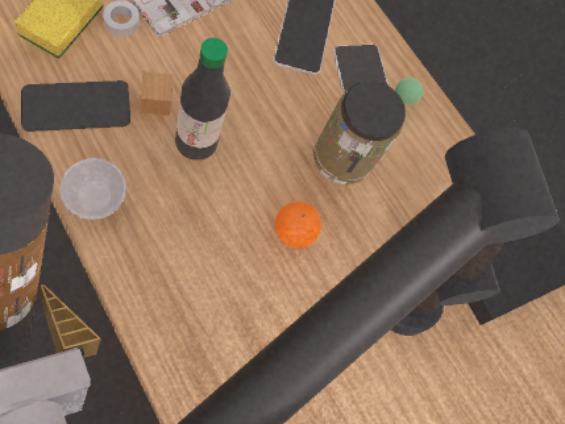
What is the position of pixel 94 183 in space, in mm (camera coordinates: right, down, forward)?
(-250, -37, 916)

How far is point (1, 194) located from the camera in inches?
19.50

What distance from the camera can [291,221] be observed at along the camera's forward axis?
2.953 ft

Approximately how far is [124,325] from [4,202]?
401mm

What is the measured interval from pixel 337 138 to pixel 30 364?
482 mm

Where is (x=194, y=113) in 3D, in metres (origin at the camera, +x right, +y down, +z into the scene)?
(-0.107, -0.119, 0.842)

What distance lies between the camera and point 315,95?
3.396 feet

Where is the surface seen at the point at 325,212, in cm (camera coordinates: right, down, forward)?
(5.8, 0.0, 97.2)

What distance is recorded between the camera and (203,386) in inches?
33.86

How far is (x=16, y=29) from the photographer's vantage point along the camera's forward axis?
0.98 m

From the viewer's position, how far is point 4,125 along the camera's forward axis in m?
1.57

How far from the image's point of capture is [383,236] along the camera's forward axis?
0.98 meters

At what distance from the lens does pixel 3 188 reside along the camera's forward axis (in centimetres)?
49.9

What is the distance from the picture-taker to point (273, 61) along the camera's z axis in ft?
3.41
